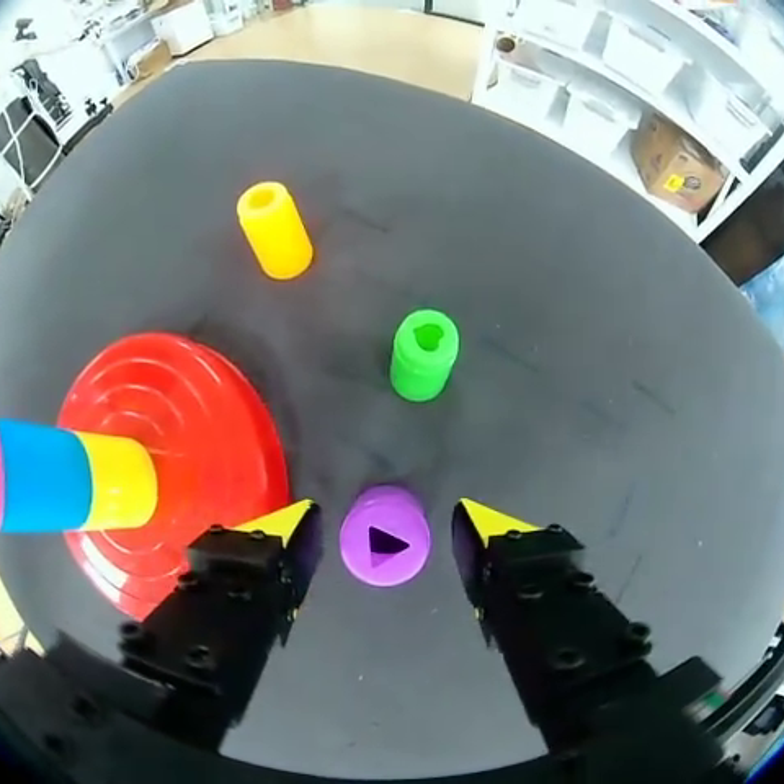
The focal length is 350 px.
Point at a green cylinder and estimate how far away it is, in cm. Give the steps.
Position in the image: (423, 353)
Edges: (393, 345), (453, 366)
Size in the image = sqrt((453 - 393)^2 + (366 - 345)^2) = 64 px
Physical size: about 2.3 cm
Depth = focal length * physical size / size in the image = 350 * 2.3 / 64 = 12.6 cm
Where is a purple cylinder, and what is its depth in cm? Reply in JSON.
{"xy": [384, 533], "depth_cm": 10.8}
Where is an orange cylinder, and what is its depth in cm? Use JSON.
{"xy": [275, 229], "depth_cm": 15.0}
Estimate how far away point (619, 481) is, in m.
0.158
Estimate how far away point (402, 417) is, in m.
0.167
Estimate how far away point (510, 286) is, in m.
0.185
